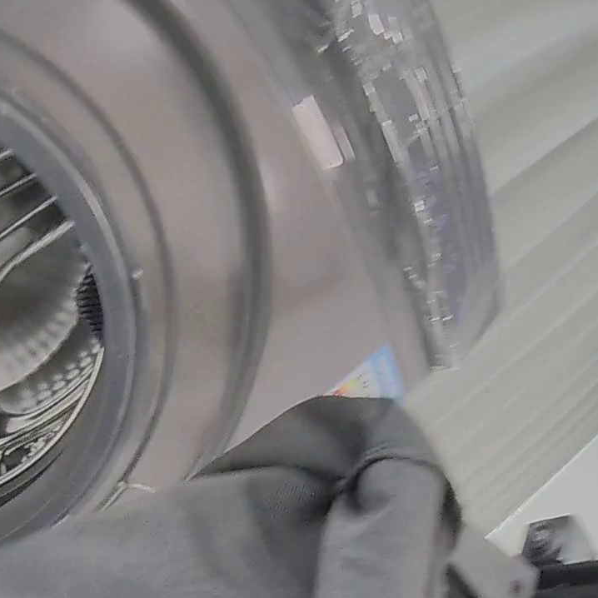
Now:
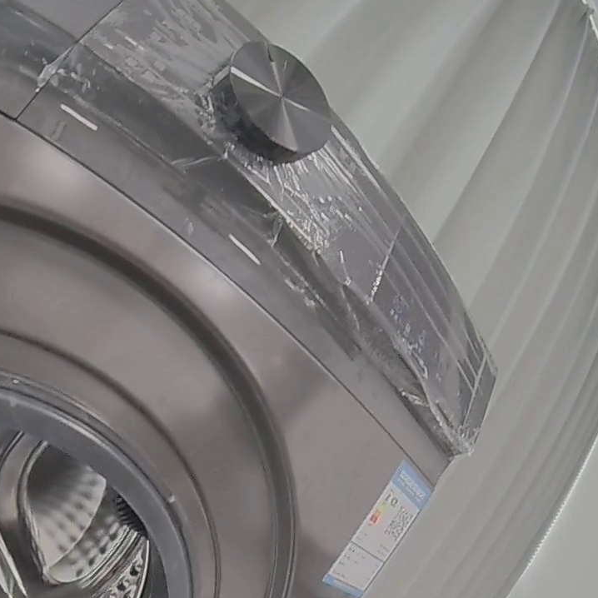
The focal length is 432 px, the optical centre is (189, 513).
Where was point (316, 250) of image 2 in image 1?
[361, 72]
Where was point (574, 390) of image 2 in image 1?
[562, 409]
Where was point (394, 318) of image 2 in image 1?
[420, 182]
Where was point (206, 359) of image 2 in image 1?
[220, 139]
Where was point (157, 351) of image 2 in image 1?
[171, 112]
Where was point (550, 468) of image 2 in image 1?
[514, 474]
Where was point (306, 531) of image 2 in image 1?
[271, 373]
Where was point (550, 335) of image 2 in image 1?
[558, 346]
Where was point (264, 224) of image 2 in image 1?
[317, 29]
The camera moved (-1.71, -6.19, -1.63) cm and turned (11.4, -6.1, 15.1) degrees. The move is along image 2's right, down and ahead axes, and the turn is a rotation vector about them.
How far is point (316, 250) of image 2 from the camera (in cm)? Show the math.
In image 1: (361, 72)
Lens distortion: too large to triangulate
Depth by eye ≈ 18.8 cm
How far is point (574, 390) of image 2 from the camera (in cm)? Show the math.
In image 1: (562, 409)
Lens distortion: too large to triangulate
Depth by eye ≈ 136.8 cm
